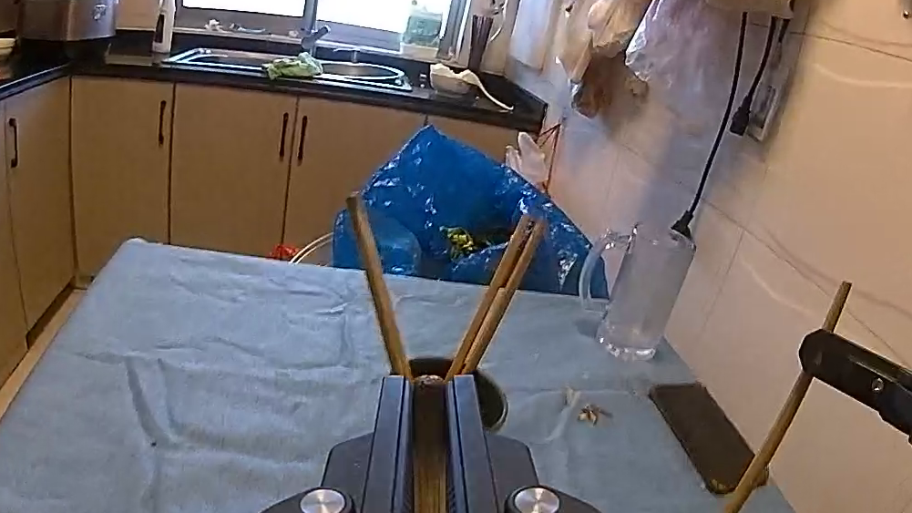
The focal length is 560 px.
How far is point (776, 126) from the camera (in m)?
0.666
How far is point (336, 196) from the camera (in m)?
1.638
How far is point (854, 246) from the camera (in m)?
0.517
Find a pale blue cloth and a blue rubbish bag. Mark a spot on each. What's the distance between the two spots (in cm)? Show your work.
Pale blue cloth: pixel (197, 390), depth ≈ 43.9 cm
Blue rubbish bag: pixel (440, 185), depth ≈ 96.9 cm
Gap across the image ≈ 31.6 cm
Depth gap = 96.9 − 43.9 = 53.0 cm
Total distance = √(gap across the image² + depth gap²) = √(31.6² + 53.0²) = 61.7 cm
